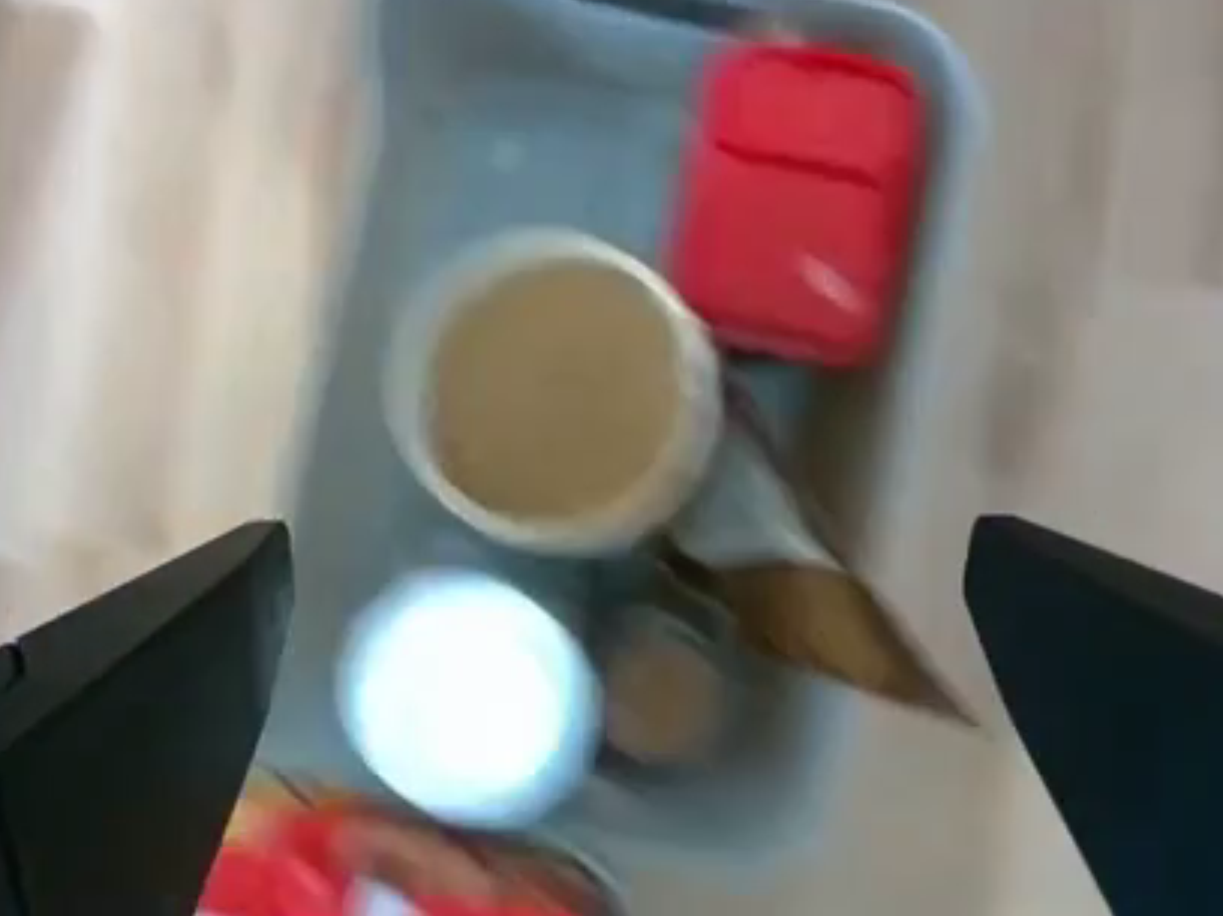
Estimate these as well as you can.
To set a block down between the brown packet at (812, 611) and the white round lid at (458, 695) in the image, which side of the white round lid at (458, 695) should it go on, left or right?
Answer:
right
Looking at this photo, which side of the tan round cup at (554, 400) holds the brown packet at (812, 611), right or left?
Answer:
right
